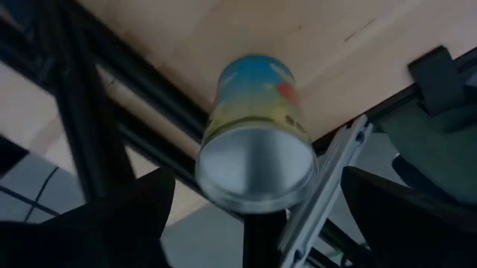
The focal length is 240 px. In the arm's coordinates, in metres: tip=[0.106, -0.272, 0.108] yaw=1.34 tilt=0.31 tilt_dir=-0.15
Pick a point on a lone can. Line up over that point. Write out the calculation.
Lone can: pixel (256, 155)
Spot straight below the gripper: (256, 129)
Error right in the image ≈ 0.000 m
Error up in the image ≈ -0.019 m
Image right, in the arm's axes = (cos(yaw), sin(yaw)) = (cos(1.34), sin(1.34)) = (0.229, 0.973)
Image up, in the arm's axes = (-sin(yaw), cos(yaw)) = (-0.973, 0.229)
Move = error right × image right + error up × image up = 0.000 × (0.229, 0.973) + (-0.019) × (-0.973, 0.229) = (0.018, -0.004) m
Target = tip + move = (0.106, -0.272) + (0.018, -0.004) = (0.124, -0.276) m
Length of the move = √(0.018² + (-0.004)²) = 0.018 m
Lined up before the move (within 0.02 m)? 0.018 < 0.02, so yes
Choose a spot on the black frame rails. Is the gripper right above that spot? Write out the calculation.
Black frame rails: pixel (152, 88)
Spot straight below the gripper: (256, 129)
Error right in the image ≈ -0.086 m
Error up in the image ≈ -0.015 m, ignoring height (the point only appears above the landing spot because of the viewpoint)
Image right, in the arm's axes = (cos(yaw), sin(yaw)) = (cos(1.34), sin(1.34)) = (0.229, 0.973)
Image up, in the arm's axes = (-sin(yaw), cos(yaw)) = (-0.973, 0.229)
Move = error right × image right + error up × image up = -0.086 × (0.229, 0.973) + (-0.015) × (-0.973, 0.229) = (-0.005, -0.087) m
Target = tip + move = (0.106, -0.272) + (-0.005, -0.087) = (0.101, -0.359) m
Length of the move = √((-0.005)² + (-0.087)²) = 0.087 m
Lined up (within 0.02 m)? 0.087 ≥ 0.02, so no
